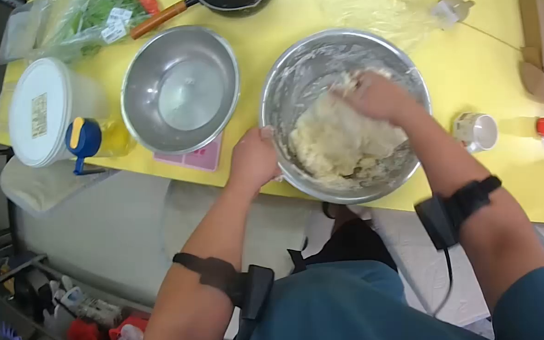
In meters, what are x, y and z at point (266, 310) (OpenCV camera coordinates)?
(-0.012, 0.165, 0.307)

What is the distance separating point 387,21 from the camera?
0.532 m

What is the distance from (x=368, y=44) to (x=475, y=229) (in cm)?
39.6

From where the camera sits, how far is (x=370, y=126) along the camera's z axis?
0.478 metres

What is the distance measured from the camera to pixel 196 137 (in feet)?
1.695

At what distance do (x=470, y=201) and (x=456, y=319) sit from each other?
21.76 inches

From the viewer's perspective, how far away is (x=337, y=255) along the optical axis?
1.206 m

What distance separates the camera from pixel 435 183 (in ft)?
1.083

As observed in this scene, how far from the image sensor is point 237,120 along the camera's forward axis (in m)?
0.574

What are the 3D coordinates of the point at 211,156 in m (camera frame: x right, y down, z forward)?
(-0.125, -0.027, 0.573)

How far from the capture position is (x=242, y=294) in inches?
12.26

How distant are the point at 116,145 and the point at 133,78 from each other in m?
0.171

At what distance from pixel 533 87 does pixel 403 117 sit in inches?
22.75

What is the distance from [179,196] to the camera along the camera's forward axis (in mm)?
716

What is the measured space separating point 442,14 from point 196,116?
623mm

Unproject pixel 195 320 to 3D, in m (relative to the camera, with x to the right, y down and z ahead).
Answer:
(-0.090, 0.161, 0.271)

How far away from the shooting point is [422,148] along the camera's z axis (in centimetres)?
33.8
